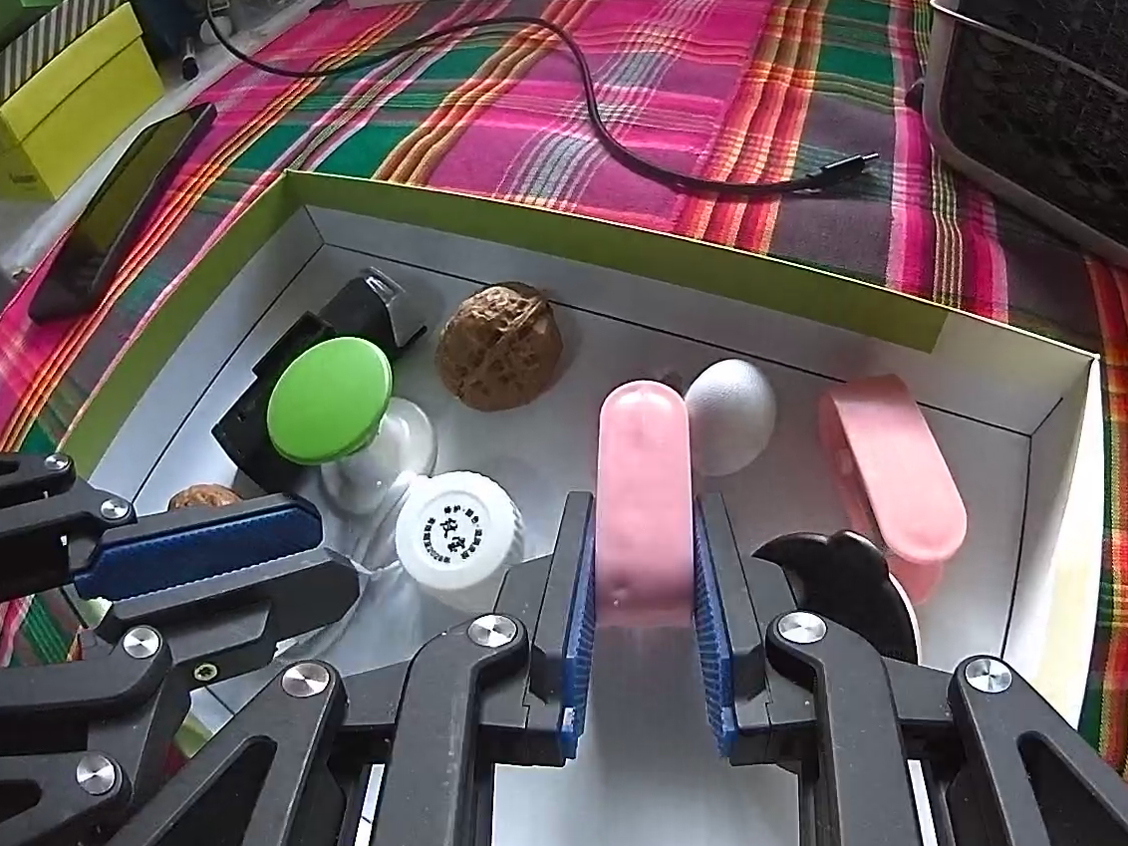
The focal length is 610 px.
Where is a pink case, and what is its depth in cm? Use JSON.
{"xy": [643, 487], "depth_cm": 11.0}
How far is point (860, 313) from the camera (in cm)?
12.7
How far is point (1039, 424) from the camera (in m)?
0.13
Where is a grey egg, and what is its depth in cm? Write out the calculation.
Pixel: (732, 418)
Endpoints: (725, 359), (739, 472)
Apparent size = sqrt((739 - 725)^2 + (472 - 359)^2) = 114 px
Actual size: about 2.5 cm
Depth = focal length * actual size / apparent size = 610 * 2.5 / 114 = 13.4 cm
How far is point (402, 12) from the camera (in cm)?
35.5
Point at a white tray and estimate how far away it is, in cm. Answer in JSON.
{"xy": [1066, 408], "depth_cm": 11.3}
